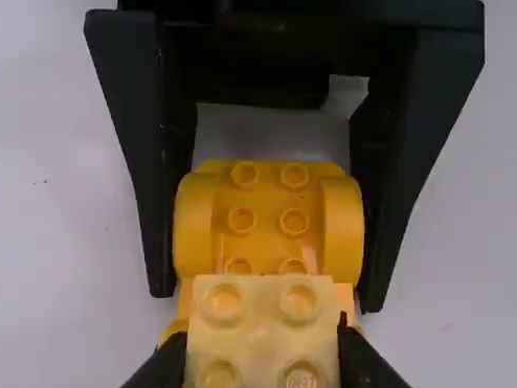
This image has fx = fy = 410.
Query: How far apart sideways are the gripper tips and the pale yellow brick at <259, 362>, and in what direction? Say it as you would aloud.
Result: Left by one millimetre.
